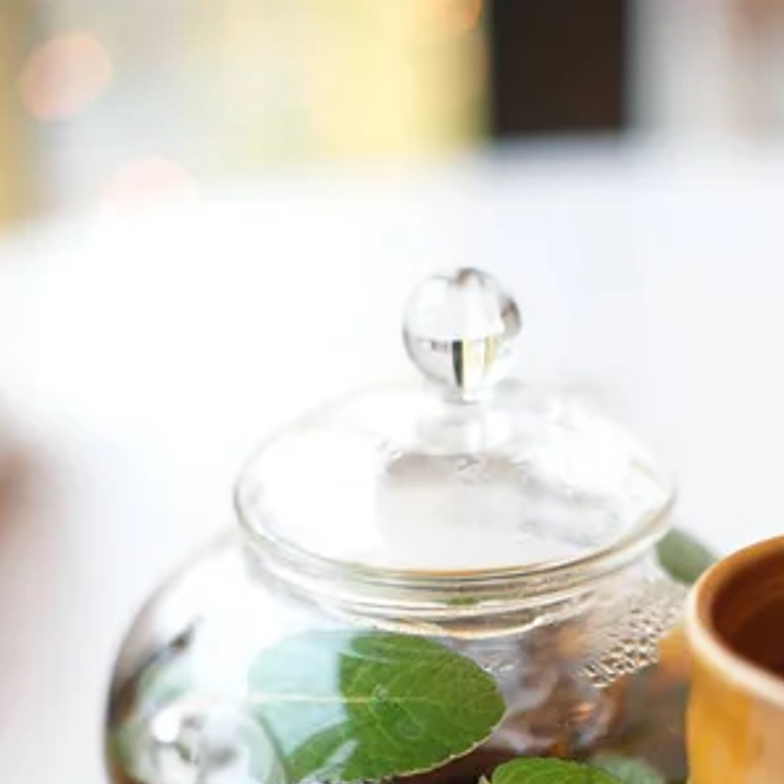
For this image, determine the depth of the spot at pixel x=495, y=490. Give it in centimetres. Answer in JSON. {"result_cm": 52.9}
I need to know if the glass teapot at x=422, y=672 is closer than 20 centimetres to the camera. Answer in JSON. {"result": false}
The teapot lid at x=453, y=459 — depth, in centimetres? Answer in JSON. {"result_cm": 53.4}
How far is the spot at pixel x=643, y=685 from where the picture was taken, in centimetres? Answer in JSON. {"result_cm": 53.2}
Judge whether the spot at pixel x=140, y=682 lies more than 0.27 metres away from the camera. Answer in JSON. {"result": true}
